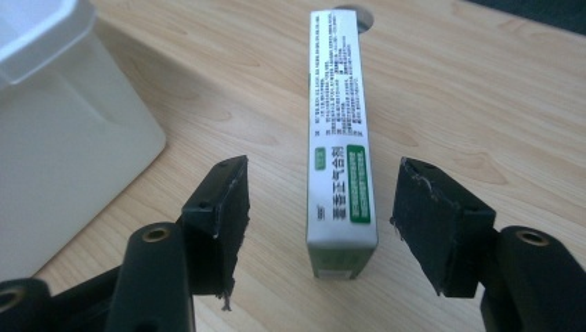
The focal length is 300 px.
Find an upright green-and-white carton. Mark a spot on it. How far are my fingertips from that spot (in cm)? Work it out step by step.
Where the fingertips would meet: at (315, 188), depth: about 11.2 cm
Upright green-and-white carton: at (339, 139), depth: about 13.6 cm
Ahead = object depth - fingertip depth = 13.6 - 11.2 = 2.4 cm
Right of the fingertips: about 1.2 cm
Down from the fingertips: about -2.1 cm
Straight-line distance = sqrt(ahead^2 + right^2 + down^2) = sqrt(2.4^2 + 1.2^2 + (-2.1)^2) = 3.4 cm
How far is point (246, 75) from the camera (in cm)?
28.4
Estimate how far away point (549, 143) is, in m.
0.231
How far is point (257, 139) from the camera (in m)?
0.250
